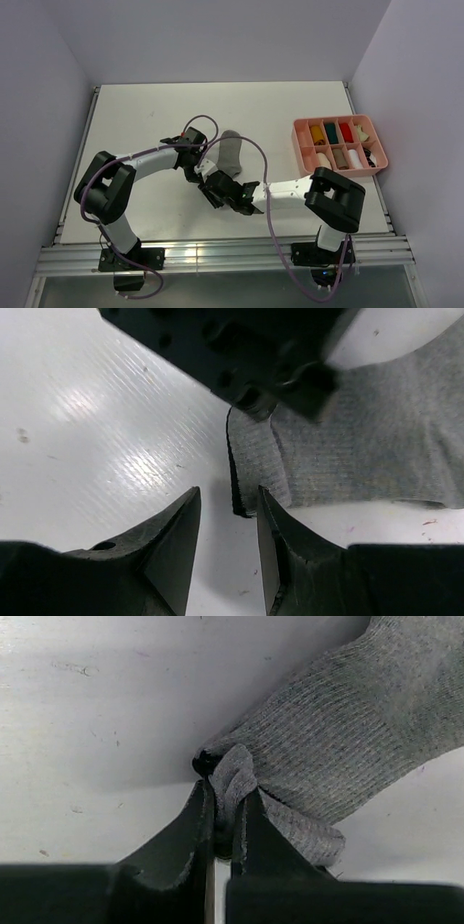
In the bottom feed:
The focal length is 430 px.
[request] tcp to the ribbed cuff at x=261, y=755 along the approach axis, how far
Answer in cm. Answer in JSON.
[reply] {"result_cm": 1.1}
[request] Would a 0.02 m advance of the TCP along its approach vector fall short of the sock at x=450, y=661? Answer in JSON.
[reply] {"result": true}
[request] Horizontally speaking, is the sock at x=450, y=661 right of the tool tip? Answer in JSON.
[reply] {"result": true}
